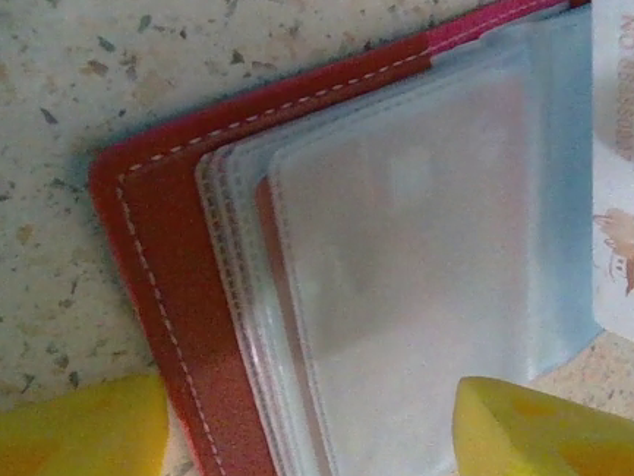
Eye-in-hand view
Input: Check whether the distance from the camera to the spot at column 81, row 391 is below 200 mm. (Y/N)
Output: Y.
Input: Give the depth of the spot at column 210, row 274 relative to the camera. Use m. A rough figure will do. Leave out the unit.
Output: 0.09
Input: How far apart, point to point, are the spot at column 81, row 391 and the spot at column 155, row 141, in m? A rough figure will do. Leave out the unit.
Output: 0.04
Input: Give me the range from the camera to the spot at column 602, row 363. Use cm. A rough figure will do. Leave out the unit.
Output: 19
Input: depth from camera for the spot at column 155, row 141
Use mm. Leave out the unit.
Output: 76
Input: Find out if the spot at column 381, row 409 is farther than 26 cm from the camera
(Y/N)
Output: N.
